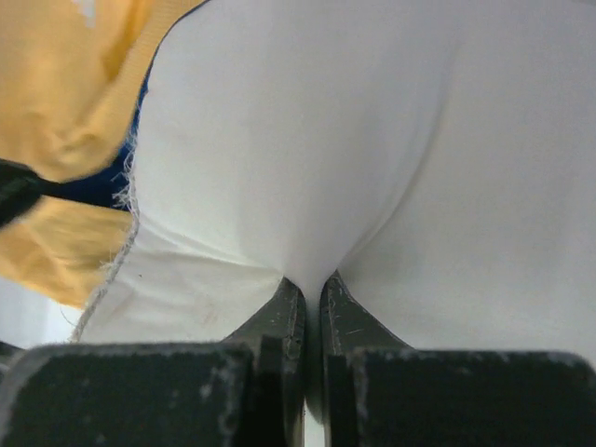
Q1. Is point (56, 63) in excess of 90 centimeters from the lens? Write 1 for yes and 0 for no.
A1. 0

Q2. is point (45, 365) more distant from the lens than point (35, 71)
Write 1 for yes and 0 for no.
A2. 0

Q3. From where this photo was taken, how far away is point (83, 395)? (Unit: cm)
A3. 3.3 centimeters.

Q4. Compare the depth of point (368, 381) and point (59, 64). Which is farther?
A4. Point (59, 64).

Q5. Taking depth into account, what's the distance between point (59, 64) and point (35, 71)? (Unit: cm)
A5. 3.5 centimeters.

